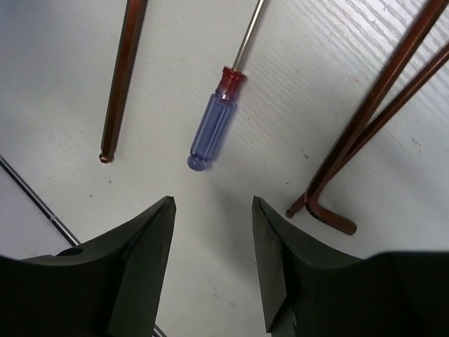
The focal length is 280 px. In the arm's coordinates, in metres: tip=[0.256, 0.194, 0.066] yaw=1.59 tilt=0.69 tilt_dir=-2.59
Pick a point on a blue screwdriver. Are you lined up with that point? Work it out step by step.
Blue screwdriver: at (222, 105)
Going straight down, the gripper lands at: (245, 175)
Gap right in the picture ≈ -0.014 m
Gap up in the picture ≈ 0.049 m
Picture right, in the arm's axes = (cos(yaw), sin(yaw)) = (cos(1.59), sin(1.59)) = (-0.019, 1.000)
Picture up, in the arm's axes = (-sin(yaw), cos(yaw)) = (-1.000, -0.019)
Move = gap right × picture right + gap up × picture up = -0.014 × (-0.019, 1.000) + 0.049 × (-1.000, -0.019) = (-0.049, -0.015) m
Target = tip + move = (0.256, 0.194) + (-0.049, -0.015) = (0.207, 0.179) m
Length of the move = √((-0.049)² + (-0.015)²) = 0.051 m
Lined up (within 0.02 m)? 0.051 ≥ 0.02, so no
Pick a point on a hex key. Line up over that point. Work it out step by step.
Hex key: at (135, 12)
Going straight down, the gripper lands at: (245, 175)
Gap right in the picture ≈ -0.079 m
Gap up in the picture ≈ 0.109 m
Picture right, in the arm's axes = (cos(yaw), sin(yaw)) = (cos(1.59), sin(1.59)) = (-0.019, 1.000)
Picture up, in the arm's axes = (-sin(yaw), cos(yaw)) = (-1.000, -0.019)
Move = gap right × picture right + gap up × picture up = -0.079 × (-0.019, 1.000) + 0.109 × (-1.000, -0.019) = (-0.107, -0.081) m
Target = tip + move = (0.256, 0.194) + (-0.107, -0.081) = (0.149, 0.113) m
Length of the move = √((-0.107)² + (-0.081)²) = 0.134 m
Lined up to begin with (within 0.02 m)? 0.134 ≥ 0.02, so no
